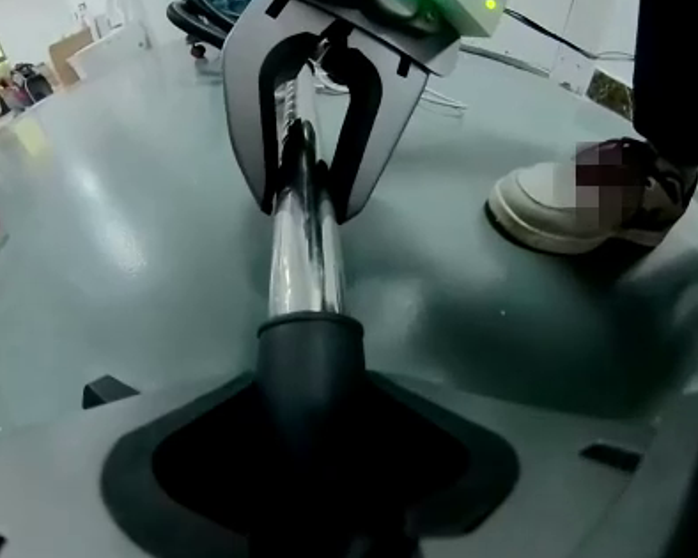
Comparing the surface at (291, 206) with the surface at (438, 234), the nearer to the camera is the surface at (291, 206).
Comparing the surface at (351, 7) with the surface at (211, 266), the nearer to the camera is the surface at (351, 7).
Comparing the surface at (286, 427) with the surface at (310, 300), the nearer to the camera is the surface at (286, 427).
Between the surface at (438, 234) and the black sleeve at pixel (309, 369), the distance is 20.1 centimetres.
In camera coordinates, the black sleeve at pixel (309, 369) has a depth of 8.5 centimetres.
